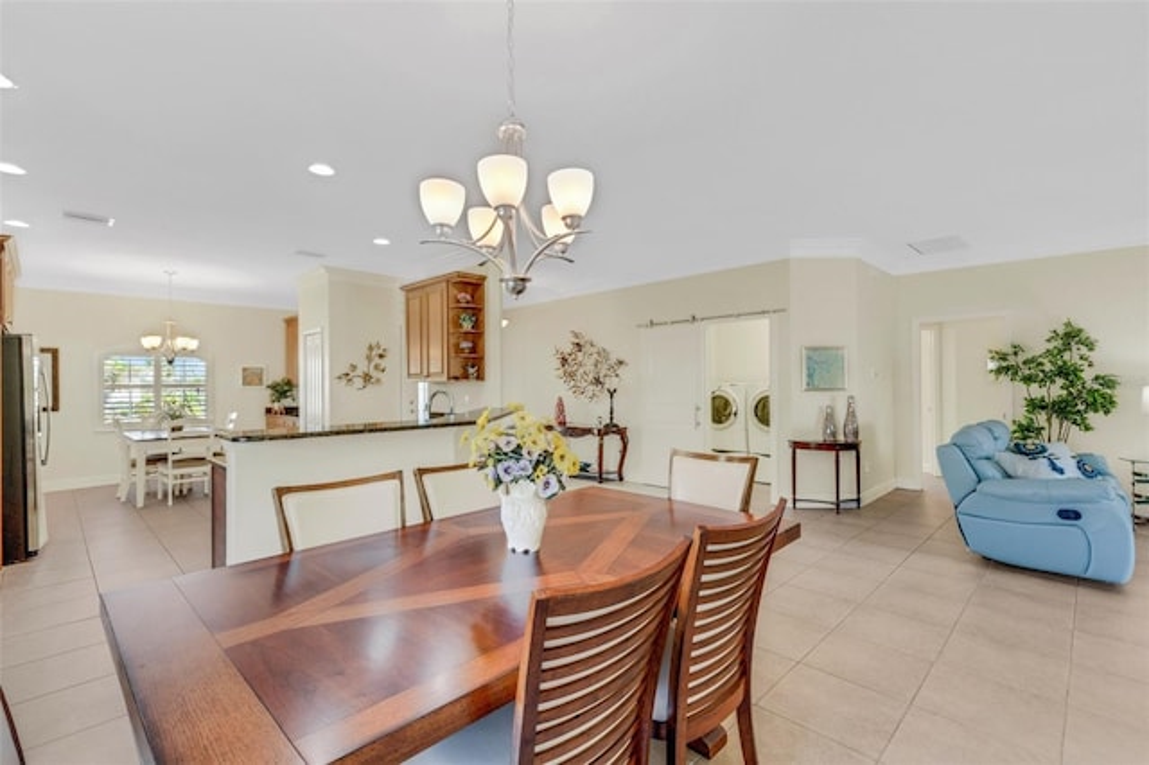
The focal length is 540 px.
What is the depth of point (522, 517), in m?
1.729
